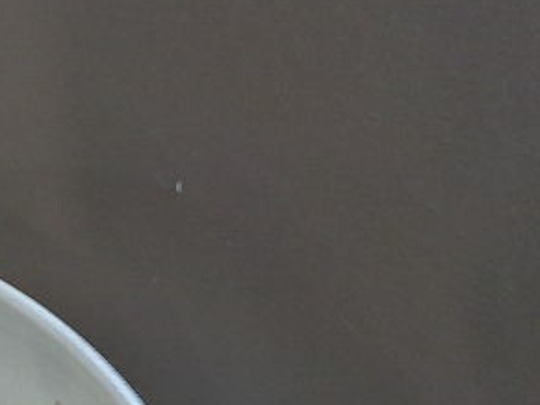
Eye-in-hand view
Query: The point at column 366, row 318 is how far from the camera? Reply in plain English.
Result: The camera is separated from the point at column 366, row 318 by 186 mm.
Query: What depth does the camera see the point at column 383, row 99 at? Reply in plain English.
Result: As far as I can tell, the point at column 383, row 99 is 186 mm from the camera.
Query: What's the camera depth reading for the point at column 437, row 314? Reply in plain English.
Result: The point at column 437, row 314 appears at a camera distance of 182 mm.
Query: need distance the point at column 281, row 266 to the point at column 392, row 164
Reply in plain English.
Result: The distance separating the point at column 281, row 266 and the point at column 392, row 164 is roughly 33 mm.
Query: Estimate the camera's range to the point at column 281, row 266. Reply in plain English.
Result: The camera sees the point at column 281, row 266 at a depth of 191 mm.
